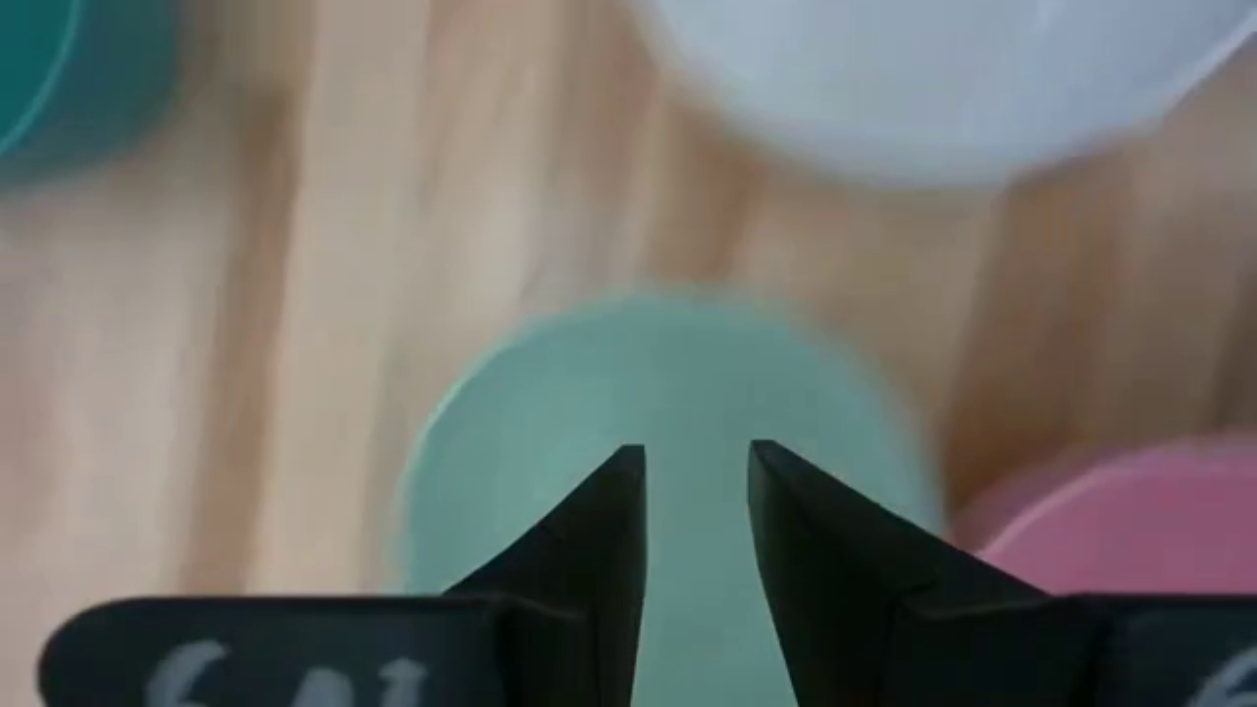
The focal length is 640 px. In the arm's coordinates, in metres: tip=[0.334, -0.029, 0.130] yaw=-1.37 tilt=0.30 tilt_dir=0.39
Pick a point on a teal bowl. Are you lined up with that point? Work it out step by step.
Teal bowl: at (688, 374)
Spot straight below the gripper: (685, 405)
Offset right in the image ≈ 0.001 m
Offset up in the image ≈ 0.009 m
Image right, in the arm's axes = (cos(yaw), sin(yaw)) = (cos(-1.37), sin(-1.37)) = (0.199, -0.980)
Image up, in the arm's axes = (-sin(yaw), cos(yaw)) = (0.980, 0.199)
Move = offset right · image right + offset up · image up = 0.001 · (0.199, -0.980) + 0.009 · (0.980, 0.199) = (0.009, 0.001) m
New position = tip + move = (0.334, -0.029) + (0.009, 0.001) = (0.343, -0.028) m
Length of the move = √(0.009² + 0.001²) = 0.009 m
Lined up (within 0.02 m)? 0.009 < 0.02, so yes
